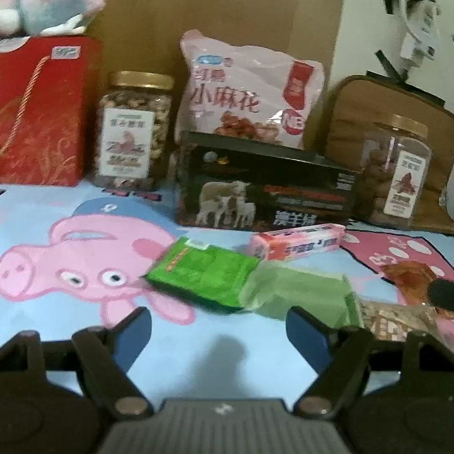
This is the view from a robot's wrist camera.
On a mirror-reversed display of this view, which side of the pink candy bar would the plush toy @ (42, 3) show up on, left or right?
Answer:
Right
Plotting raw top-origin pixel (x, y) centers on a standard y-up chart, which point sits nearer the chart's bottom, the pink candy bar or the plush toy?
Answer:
The plush toy
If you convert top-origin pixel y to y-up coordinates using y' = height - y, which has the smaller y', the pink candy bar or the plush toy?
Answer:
The pink candy bar
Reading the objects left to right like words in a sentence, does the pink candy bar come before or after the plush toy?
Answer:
After
